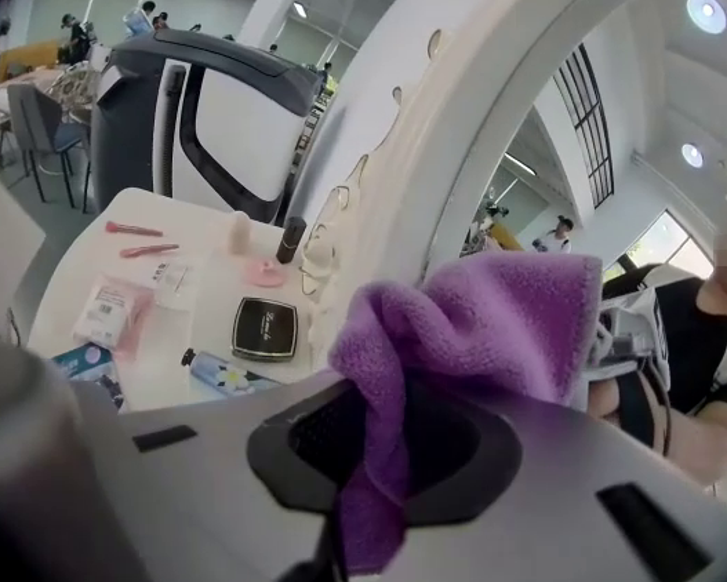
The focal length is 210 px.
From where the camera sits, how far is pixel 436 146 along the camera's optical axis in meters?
0.094

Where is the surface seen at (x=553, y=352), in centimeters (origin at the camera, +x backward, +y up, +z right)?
(-6.4, -2.7, 7.6)

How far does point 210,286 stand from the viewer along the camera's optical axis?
224 millimetres

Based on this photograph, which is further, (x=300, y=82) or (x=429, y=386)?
(x=300, y=82)

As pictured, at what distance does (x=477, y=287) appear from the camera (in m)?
0.077

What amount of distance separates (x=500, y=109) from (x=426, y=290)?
124 mm

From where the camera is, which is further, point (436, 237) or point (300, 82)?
point (300, 82)

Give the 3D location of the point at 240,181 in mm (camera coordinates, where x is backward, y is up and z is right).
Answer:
(-508, 300, -356)

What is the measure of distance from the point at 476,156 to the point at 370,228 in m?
0.081

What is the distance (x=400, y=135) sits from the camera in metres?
0.110

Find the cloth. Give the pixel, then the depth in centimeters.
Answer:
[473,330], 7.5 centimeters

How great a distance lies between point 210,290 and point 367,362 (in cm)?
22.8

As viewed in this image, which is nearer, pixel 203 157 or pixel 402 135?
pixel 402 135

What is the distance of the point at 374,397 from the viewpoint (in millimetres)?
86

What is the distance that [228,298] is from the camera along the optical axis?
0.228 meters

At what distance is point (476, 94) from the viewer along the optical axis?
7.8 cm

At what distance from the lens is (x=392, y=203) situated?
0.107 meters

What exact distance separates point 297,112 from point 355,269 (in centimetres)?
58.8
